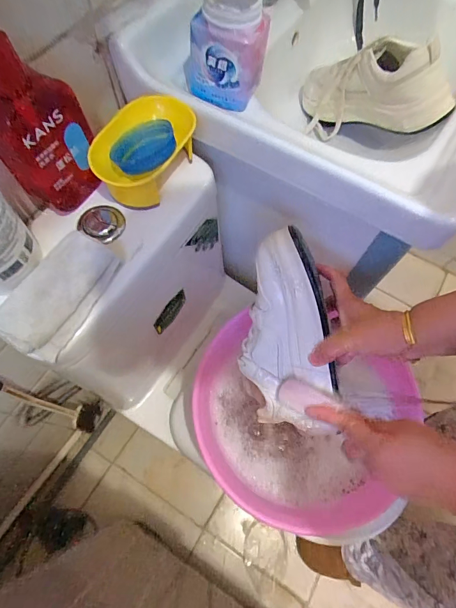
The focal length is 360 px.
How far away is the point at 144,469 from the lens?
1.022 m

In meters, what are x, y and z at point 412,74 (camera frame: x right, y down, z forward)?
(0.258, -0.321, 0.498)

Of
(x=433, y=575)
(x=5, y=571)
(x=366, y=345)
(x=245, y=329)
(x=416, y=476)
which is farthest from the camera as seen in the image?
(x=5, y=571)

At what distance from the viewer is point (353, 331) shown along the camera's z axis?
390 millimetres

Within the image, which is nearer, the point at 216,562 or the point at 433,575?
the point at 433,575

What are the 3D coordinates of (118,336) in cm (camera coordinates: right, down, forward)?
(-17.9, 5.4, 58.2)

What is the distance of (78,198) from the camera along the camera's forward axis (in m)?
0.466

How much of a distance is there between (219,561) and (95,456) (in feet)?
1.435

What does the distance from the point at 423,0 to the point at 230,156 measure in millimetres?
617

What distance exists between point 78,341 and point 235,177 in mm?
321

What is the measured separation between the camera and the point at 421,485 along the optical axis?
321 millimetres

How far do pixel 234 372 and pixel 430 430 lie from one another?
28.7cm

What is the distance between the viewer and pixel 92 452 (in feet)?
3.355

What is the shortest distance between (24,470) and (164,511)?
38.9 centimetres

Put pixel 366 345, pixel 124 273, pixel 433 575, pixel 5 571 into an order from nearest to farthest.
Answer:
pixel 366 345 < pixel 124 273 < pixel 433 575 < pixel 5 571

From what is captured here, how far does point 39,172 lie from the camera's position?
1.346ft

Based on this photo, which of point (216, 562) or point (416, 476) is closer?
point (416, 476)

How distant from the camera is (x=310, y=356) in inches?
16.05

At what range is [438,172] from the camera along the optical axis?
1.503ft

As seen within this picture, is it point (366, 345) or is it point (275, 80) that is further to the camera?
point (275, 80)

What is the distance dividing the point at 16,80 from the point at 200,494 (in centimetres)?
101.0

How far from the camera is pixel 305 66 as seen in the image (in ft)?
2.319

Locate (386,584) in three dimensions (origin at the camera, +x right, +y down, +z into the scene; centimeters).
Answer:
(35.5, 62.7, 79.8)
